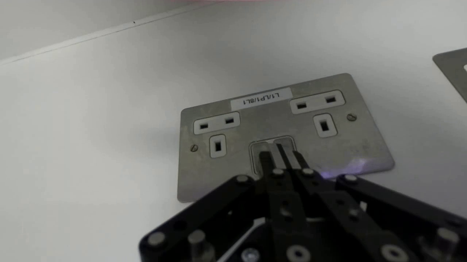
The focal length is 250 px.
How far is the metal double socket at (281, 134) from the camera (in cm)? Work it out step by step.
True size ~ 14.5 cm
Edge pixels: (179, 151), (374, 120)
Size in pixels = sqrt((374 - 179)**2 + (151 - 120)**2) = 197 px
Depth = focal length * true size / size in pixels = 250 * 14.5 / 197 = 18.4 cm
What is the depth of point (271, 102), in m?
0.204
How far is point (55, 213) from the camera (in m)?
0.200
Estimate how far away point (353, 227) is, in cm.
8.1
